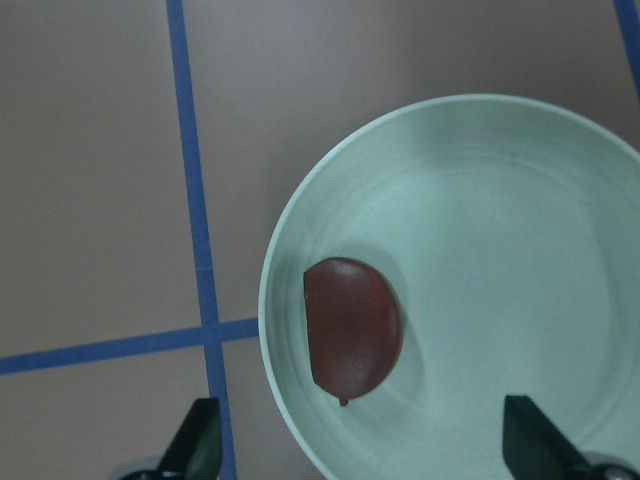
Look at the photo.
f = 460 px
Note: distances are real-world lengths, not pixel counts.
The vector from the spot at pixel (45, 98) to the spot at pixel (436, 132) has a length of 0.23 m.
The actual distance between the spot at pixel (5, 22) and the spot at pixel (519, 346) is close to 0.35 m.
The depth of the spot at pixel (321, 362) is 0.20 m.
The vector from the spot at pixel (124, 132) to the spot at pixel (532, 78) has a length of 0.23 m.
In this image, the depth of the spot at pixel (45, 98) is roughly 0.28 m.
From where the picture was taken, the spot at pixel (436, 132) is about 0.23 m away.
